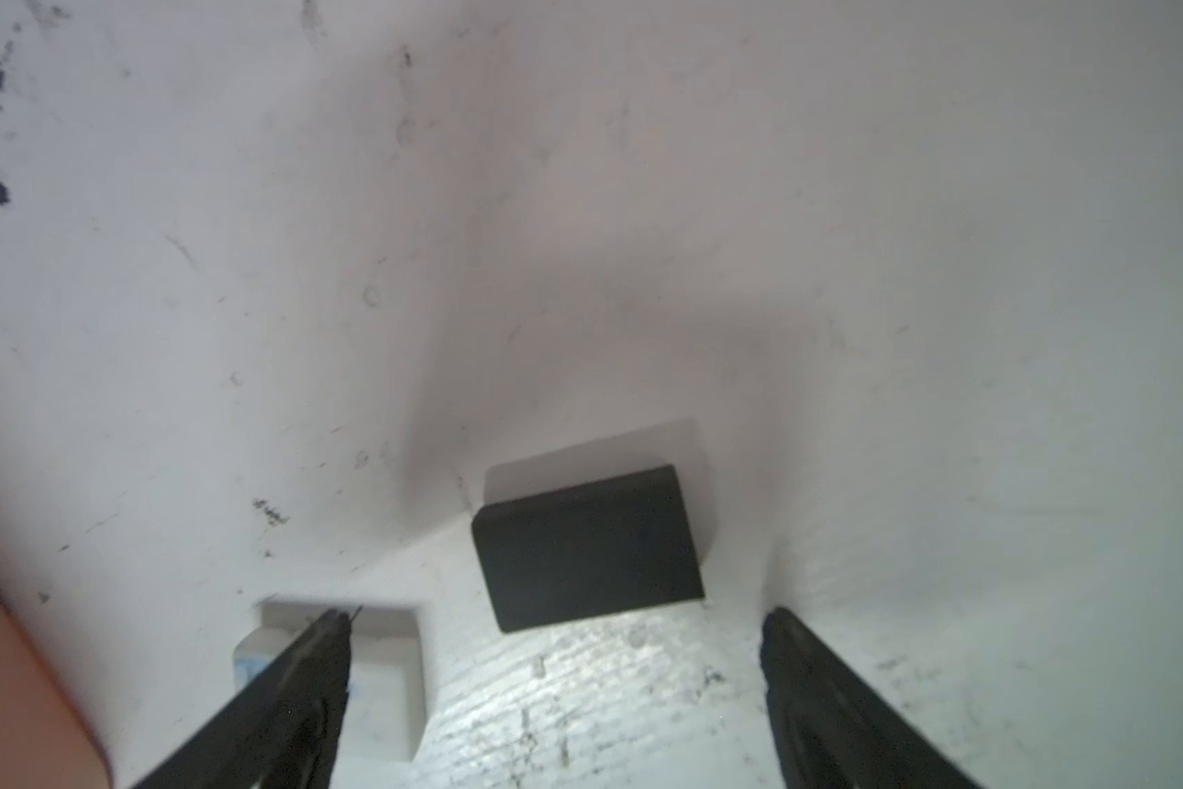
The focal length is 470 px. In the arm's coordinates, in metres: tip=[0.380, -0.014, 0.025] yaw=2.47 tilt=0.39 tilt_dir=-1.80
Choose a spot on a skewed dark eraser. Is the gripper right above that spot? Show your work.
Skewed dark eraser: at (585, 550)
Spot straight below the gripper: (561, 623)
Offset right in the picture ~ 0.005 m
Offset up in the picture ~ 0.015 m
Picture right, in the arm's axes = (cos(yaw), sin(yaw)) = (cos(2.47), sin(2.47)) = (-0.783, 0.622)
Picture up, in the arm's axes = (-sin(yaw), cos(yaw)) = (-0.622, -0.783)
Move = offset right * picture right + offset up * picture up = 0.005 * (-0.783, 0.622) + 0.015 * (-0.622, -0.783) = (-0.013, -0.009) m
Target = tip + move = (0.380, -0.014) + (-0.013, -0.009) = (0.367, -0.023) m
Distance to move = sqrt((-0.013)**2 + (-0.009)**2) = 0.016 m
Lined up (within 0.02 m)? 0.016 < 0.02, so yes
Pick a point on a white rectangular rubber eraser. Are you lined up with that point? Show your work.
White rectangular rubber eraser: at (387, 692)
Spot straight below the gripper: (561, 623)
Offset right in the picture ~ -0.045 m
Offset up in the picture ~ -0.027 m
Picture right, in the arm's axes = (cos(yaw), sin(yaw)) = (cos(2.47), sin(2.47)) = (-0.783, 0.622)
Picture up, in the arm's axes = (-sin(yaw), cos(yaw)) = (-0.622, -0.783)
Move = offset right * picture right + offset up * picture up = -0.045 * (-0.783, 0.622) + (-0.027) * (-0.622, -0.783) = (0.052, -0.007) m
Target = tip + move = (0.380, -0.014) + (0.052, -0.007) = (0.432, -0.021) m
Distance to move = sqrt(0.052**2 + (-0.007)**2) = 0.052 m
Lined up (within 0.02 m)? 0.052 >= 0.02, so no
